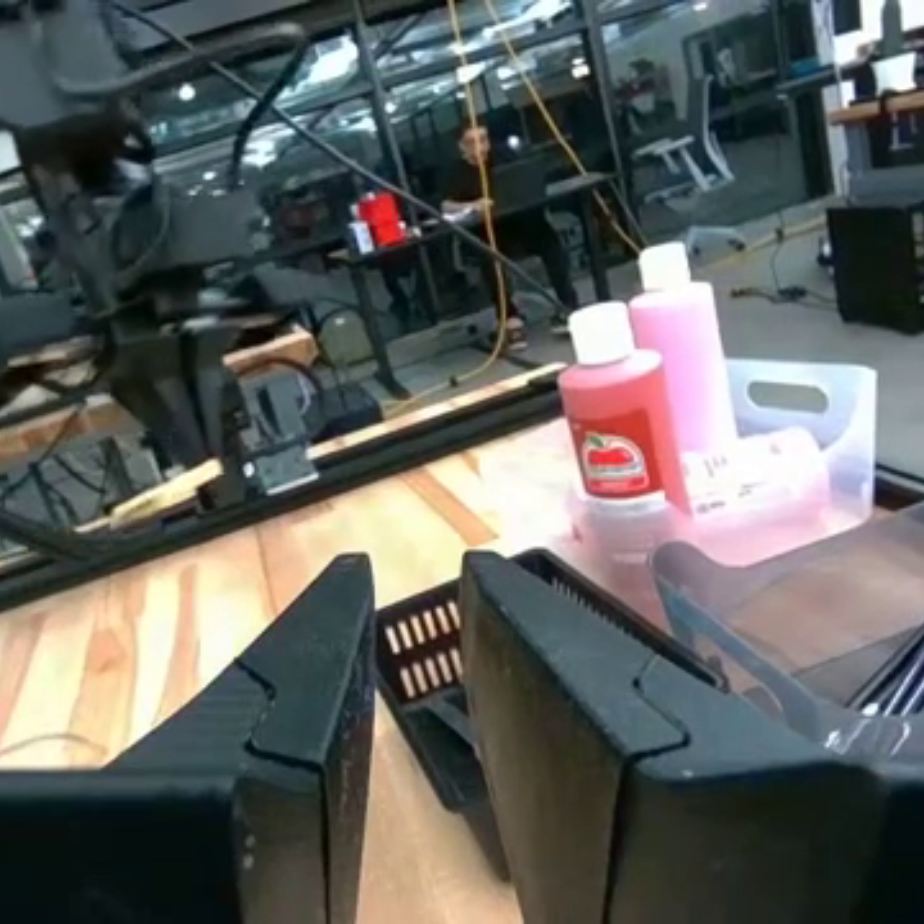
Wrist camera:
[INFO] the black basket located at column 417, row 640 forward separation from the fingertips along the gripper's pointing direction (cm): 26.7
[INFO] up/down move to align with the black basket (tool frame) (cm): down 17.6
